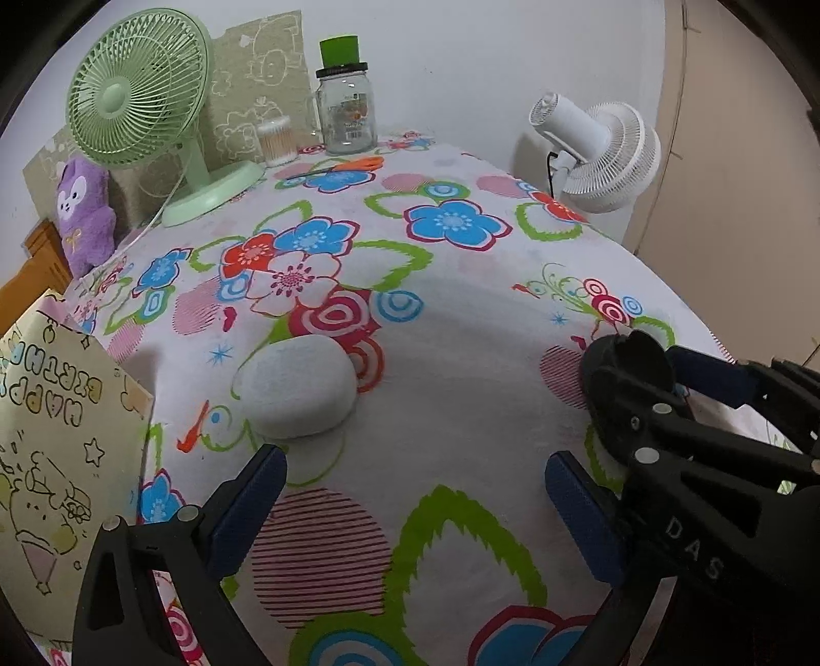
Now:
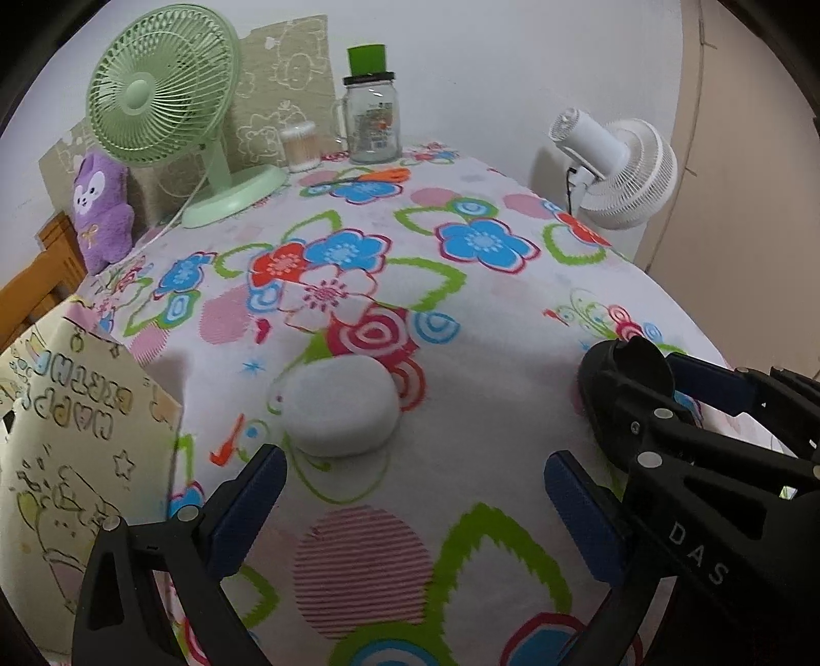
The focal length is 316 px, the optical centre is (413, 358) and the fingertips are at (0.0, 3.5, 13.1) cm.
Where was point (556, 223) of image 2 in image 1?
[531, 201]
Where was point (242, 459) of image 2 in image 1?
[206, 445]
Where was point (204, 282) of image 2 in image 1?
[179, 277]
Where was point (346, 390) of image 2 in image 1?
[300, 369]
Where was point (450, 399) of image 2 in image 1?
[410, 377]
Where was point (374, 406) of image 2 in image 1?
[331, 385]
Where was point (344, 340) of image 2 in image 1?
[305, 323]
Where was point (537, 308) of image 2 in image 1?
[506, 283]
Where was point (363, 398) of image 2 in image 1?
[319, 378]
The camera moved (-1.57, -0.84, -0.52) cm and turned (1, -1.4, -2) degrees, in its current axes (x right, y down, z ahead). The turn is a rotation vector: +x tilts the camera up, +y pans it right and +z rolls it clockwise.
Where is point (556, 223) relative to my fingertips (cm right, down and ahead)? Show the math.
In image 1: (531, 201)
Lens distortion: too large to triangulate
Depth: about 26.0 cm
Right of the camera: about 13.8 cm
Down from the camera: about -12.9 cm
Offset = (right, down, depth) - fingertips = (13.8, -12.9, 26.0) - (0.0, 3.5, 13.1) = (13.8, -16.4, 12.9) cm
Between the fingers? no
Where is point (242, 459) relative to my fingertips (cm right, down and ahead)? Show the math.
In image 1: (206, 445)
Lens distortion: too large to triangulate
Depth: about 13.2 cm
Right of the camera: about -8.3 cm
Down from the camera: about 4.9 cm
Offset = (right, down, depth) - fingertips = (-8.3, 4.9, 13.2) - (0.0, 3.5, 13.1) = (-8.3, 1.4, 0.1) cm
Between the fingers? no
